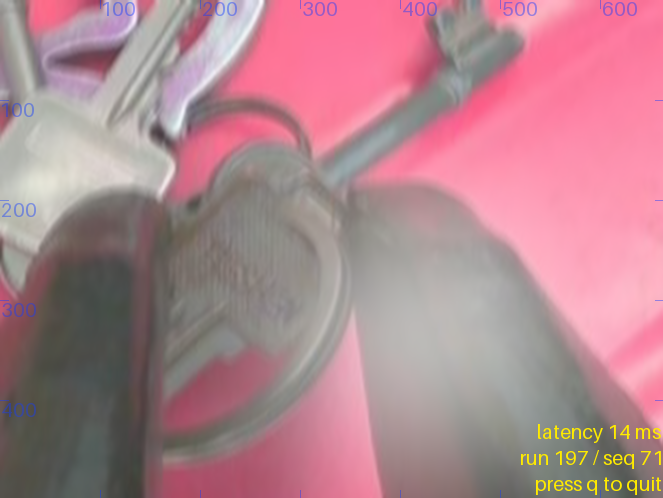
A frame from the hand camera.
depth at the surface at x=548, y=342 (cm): 7
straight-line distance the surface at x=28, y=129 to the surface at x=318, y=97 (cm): 4
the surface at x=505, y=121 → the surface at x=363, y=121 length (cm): 2
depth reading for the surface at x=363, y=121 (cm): 13
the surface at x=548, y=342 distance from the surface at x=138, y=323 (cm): 3
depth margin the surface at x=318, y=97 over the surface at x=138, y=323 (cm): 6
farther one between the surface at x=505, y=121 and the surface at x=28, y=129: surface at x=505, y=121
